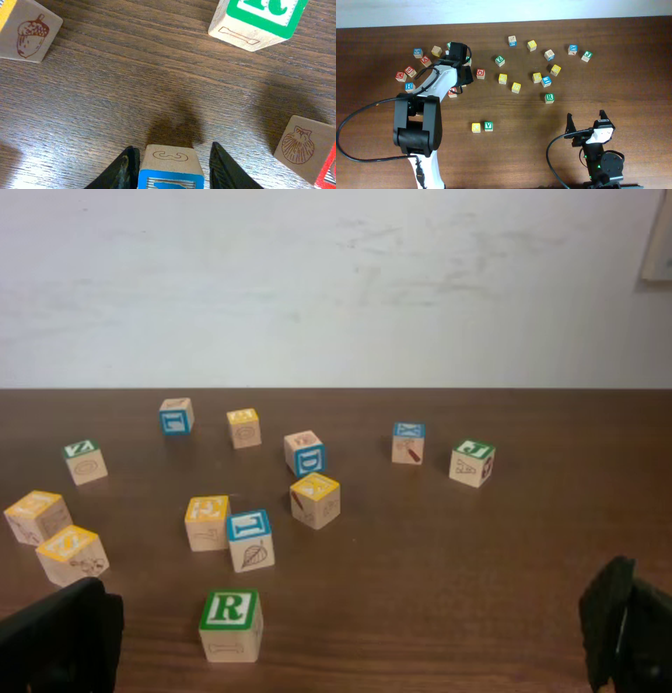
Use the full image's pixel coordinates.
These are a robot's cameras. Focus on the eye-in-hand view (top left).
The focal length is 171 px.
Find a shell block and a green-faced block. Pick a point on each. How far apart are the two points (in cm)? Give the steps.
Shell block: pixel (305, 147), depth ~ 8.7 cm
Green-faced block: pixel (258, 15), depth ~ 7.1 cm
Offset across the image ~ 6.9 cm
Depth offset = 8.7 - 7.1 = 1.6 cm
Distance = sqrt(offset across the image**2 + depth offset**2) = sqrt(6.9**2 + 1.6**2) = 7.1 cm
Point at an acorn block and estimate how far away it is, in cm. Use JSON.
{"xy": [26, 31], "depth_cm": 8.3}
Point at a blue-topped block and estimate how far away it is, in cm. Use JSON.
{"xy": [170, 169], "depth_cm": 7.9}
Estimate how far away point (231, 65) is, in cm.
10.4
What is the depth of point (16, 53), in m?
0.085
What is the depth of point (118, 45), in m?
0.104
